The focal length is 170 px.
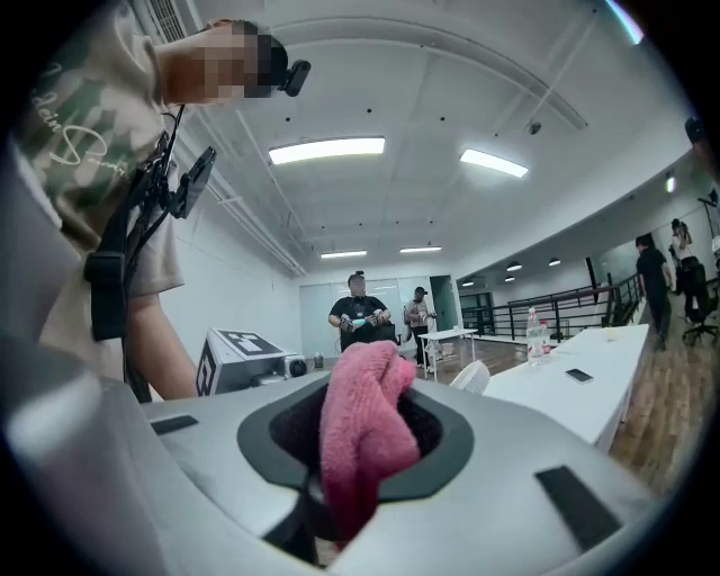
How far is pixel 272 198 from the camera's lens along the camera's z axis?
2.884m

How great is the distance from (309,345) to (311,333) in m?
0.375

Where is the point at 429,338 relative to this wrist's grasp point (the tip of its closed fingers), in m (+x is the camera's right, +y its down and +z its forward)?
(1.027, 0.716, 2.169)

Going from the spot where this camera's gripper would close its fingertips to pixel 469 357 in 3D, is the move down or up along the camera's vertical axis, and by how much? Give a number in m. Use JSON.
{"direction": "down", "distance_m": 1.444}

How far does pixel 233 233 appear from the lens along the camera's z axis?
8.015 feet

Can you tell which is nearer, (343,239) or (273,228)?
(273,228)

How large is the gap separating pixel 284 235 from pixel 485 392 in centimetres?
461.4

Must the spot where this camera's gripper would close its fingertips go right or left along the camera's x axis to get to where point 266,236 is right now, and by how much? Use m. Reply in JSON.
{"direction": "left", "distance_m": 1.622}

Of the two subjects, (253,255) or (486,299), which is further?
(486,299)

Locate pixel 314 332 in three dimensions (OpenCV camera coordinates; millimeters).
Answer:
(-1312, 1424, 4862)

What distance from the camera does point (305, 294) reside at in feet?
16.815

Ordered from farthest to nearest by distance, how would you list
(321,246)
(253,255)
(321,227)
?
(321,246), (321,227), (253,255)

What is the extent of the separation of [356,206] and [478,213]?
3220 millimetres

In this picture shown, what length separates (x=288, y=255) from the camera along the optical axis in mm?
3620

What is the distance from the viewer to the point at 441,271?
512.6 centimetres

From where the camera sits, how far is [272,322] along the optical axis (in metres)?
3.550

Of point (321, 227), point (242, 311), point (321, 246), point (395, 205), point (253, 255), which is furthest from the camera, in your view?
point (321, 246)

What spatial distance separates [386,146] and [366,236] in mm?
2822

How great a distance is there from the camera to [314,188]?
2.922m

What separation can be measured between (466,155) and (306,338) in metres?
5.356

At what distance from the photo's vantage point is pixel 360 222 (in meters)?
4.239

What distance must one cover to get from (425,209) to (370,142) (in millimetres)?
2960

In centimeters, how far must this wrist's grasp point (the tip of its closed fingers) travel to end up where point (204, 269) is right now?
269.3

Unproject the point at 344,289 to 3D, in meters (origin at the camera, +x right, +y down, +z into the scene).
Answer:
(-0.412, 0.147, 5.095)

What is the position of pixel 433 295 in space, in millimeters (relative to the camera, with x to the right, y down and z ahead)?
(2491, 348, 5317)

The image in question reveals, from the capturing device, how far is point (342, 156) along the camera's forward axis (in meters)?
2.303

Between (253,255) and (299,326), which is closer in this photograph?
(253,255)
